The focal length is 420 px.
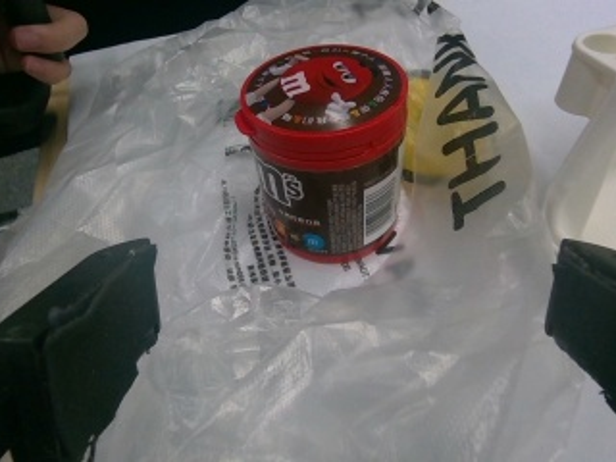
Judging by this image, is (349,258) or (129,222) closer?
(129,222)

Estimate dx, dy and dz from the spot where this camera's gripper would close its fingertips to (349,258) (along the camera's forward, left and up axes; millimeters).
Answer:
(78, -8, -6)

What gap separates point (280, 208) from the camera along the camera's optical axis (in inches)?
6.93

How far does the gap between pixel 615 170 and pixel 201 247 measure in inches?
8.14

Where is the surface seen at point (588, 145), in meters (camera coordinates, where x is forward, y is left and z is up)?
(0.146, -0.099, 0.030)

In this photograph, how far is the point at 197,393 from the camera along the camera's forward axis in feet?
0.429

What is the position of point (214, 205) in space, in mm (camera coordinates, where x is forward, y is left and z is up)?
(213, 47, 13)

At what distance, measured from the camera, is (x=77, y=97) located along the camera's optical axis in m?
0.315

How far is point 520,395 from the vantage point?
102 millimetres

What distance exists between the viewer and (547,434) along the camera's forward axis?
0.139 m

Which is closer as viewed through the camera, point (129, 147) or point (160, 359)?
point (160, 359)

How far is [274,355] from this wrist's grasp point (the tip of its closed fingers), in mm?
45

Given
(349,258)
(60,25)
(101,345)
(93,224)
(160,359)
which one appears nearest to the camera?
(101,345)

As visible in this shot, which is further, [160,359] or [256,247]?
[256,247]

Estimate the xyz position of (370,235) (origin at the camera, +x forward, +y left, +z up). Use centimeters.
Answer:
(18.2, -2.7, -0.2)

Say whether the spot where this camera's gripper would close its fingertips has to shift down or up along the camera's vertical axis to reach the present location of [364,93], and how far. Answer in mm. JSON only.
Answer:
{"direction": "up", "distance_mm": 55}

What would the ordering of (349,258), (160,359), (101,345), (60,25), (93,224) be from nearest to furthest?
1. (101,345)
2. (160,359)
3. (93,224)
4. (349,258)
5. (60,25)

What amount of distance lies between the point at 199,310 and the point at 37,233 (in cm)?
6.2

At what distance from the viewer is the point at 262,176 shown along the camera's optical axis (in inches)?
6.72

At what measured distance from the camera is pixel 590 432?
0.453 feet

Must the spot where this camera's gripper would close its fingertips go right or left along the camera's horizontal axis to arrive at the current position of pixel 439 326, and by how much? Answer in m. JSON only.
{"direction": "right", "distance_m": 0.033}

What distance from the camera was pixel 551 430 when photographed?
5.52 inches

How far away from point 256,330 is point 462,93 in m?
0.142

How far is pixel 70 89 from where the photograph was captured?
0.328 meters

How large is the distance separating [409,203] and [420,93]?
0.073 m

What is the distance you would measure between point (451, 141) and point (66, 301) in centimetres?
17.2

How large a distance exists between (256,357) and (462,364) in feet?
0.208
